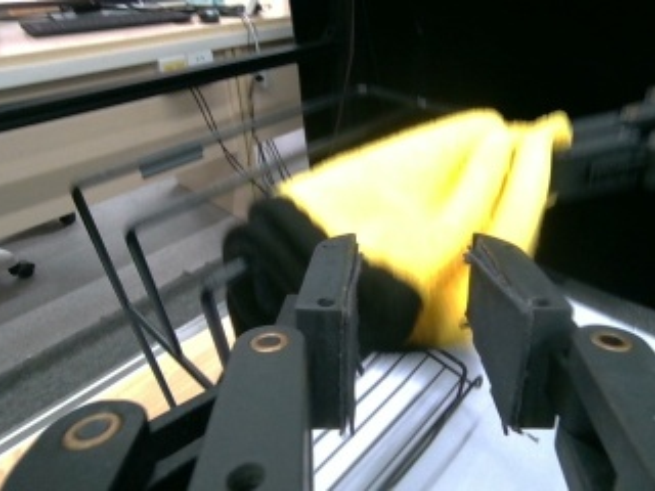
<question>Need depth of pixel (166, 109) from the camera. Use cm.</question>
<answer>138.7 cm</answer>
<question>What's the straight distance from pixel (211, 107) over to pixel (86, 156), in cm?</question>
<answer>40.1 cm</answer>
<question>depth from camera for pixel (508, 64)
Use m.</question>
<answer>1.149 m</answer>
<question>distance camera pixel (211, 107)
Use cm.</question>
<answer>147.9 cm</answer>
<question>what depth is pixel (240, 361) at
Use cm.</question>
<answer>6.4 cm</answer>
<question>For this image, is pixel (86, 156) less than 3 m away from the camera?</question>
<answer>yes</answer>
